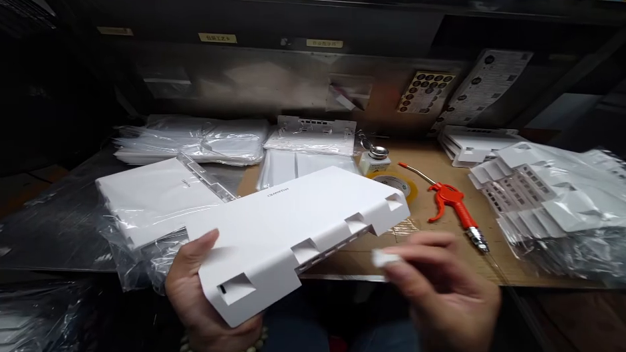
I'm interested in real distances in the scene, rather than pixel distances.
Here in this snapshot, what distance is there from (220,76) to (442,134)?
0.77 m

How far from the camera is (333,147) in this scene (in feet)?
1.69

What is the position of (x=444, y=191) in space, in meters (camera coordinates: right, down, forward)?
(0.294, 0.044, 0.448)

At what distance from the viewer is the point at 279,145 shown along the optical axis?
537 mm

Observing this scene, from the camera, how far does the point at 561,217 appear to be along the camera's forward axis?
0.929 feet

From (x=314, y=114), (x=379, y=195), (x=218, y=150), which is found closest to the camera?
(x=379, y=195)

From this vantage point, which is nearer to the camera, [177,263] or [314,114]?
[177,263]

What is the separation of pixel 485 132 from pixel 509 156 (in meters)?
0.28

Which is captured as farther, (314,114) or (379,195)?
(314,114)

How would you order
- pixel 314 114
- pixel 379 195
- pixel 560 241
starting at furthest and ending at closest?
1. pixel 314 114
2. pixel 560 241
3. pixel 379 195

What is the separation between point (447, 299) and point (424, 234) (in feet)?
0.20

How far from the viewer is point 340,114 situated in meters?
0.64

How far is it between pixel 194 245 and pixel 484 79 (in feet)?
2.17

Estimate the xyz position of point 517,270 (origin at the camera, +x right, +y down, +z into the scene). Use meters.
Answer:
(0.347, 0.212, 0.334)

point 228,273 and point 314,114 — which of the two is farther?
point 314,114

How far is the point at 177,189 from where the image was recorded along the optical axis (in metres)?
0.39

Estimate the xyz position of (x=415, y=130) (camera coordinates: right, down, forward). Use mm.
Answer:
(317, -187, 623)

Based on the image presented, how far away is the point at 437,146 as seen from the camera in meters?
0.62

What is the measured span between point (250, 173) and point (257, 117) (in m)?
0.26

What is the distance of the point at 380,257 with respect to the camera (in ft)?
0.49

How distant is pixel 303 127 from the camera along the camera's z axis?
59.1 centimetres

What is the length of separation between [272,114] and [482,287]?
640mm

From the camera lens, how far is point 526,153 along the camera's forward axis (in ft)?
1.20
